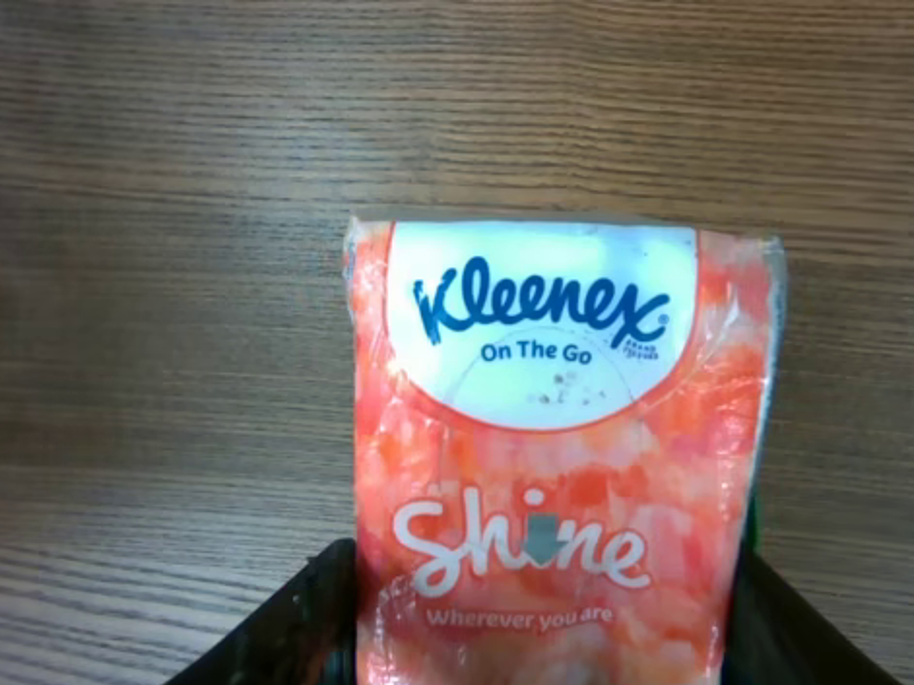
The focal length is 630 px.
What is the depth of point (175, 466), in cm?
20.6
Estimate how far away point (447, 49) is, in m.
0.180
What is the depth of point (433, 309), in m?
0.071
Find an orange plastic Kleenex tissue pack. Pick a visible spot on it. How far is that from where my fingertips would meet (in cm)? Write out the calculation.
Where the fingertips would meet: at (531, 573), depth ≈ 9.5 cm
Orange plastic Kleenex tissue pack: at (567, 340), depth ≈ 7.0 cm
Ahead = object depth − fingertip depth = 7.0 − 9.5 = -2.5 cm
Right of the fingertips ≈ 0.4 cm
Down from the fingertips ≈ -3.5 cm
Total distance = √(ahead² + right² + down²) = √((-2.5)² + 0.4² + (-3.5)²) = 4.3 cm
